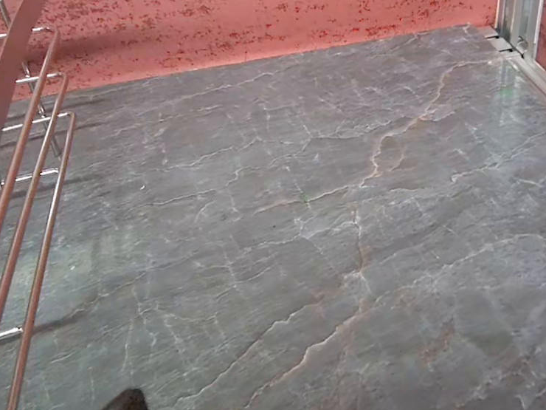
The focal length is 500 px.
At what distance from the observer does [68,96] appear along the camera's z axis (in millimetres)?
453

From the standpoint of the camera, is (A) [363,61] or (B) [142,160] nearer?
(B) [142,160]

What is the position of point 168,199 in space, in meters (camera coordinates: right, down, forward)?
(-0.061, -0.005, 0.335)

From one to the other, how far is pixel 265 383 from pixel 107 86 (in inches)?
12.08

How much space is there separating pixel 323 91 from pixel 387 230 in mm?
154

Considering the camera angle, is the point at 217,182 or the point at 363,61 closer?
the point at 217,182

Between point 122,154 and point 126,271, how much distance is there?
0.353 feet

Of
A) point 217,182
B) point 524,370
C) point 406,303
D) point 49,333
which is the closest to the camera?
point 524,370

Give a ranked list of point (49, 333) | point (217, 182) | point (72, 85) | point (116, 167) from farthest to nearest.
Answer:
1. point (72, 85)
2. point (116, 167)
3. point (217, 182)
4. point (49, 333)

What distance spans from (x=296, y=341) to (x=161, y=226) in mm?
115

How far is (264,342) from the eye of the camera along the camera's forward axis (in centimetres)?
25.0

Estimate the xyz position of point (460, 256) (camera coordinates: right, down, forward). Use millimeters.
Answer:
(101, 26, 258)

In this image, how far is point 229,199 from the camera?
324 mm

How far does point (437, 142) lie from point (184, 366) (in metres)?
0.198

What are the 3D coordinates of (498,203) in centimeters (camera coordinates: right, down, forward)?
(13.4, 0.0, 27.7)

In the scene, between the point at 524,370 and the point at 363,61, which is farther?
the point at 363,61

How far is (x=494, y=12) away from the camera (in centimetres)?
47.2

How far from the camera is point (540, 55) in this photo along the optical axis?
45.7 cm

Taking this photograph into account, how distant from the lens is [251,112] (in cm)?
38.9

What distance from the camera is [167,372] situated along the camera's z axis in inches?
9.86

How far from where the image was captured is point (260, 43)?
1.561 ft

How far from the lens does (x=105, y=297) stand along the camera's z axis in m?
0.289
